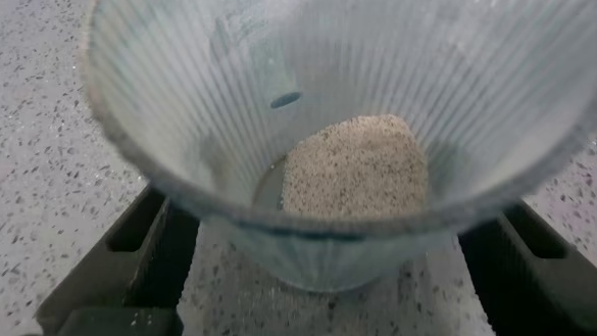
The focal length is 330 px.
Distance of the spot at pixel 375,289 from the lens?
0.133 m
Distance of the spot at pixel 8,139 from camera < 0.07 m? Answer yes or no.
no
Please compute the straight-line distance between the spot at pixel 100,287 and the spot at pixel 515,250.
0.093 m
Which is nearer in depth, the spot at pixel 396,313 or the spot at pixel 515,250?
the spot at pixel 515,250
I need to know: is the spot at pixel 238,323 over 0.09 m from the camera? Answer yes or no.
yes
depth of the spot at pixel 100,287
0.067 m
